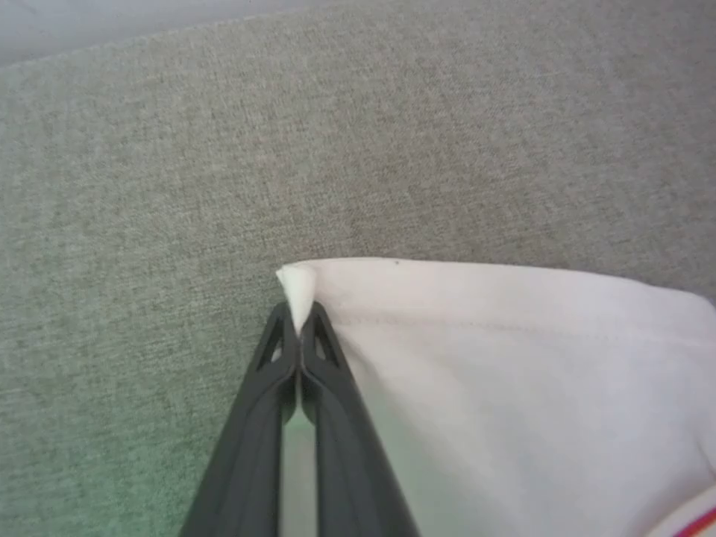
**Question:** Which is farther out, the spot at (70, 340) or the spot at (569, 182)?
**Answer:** The spot at (569, 182)

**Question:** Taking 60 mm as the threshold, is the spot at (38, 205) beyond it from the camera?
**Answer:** Yes

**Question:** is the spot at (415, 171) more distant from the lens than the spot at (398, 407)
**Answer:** Yes

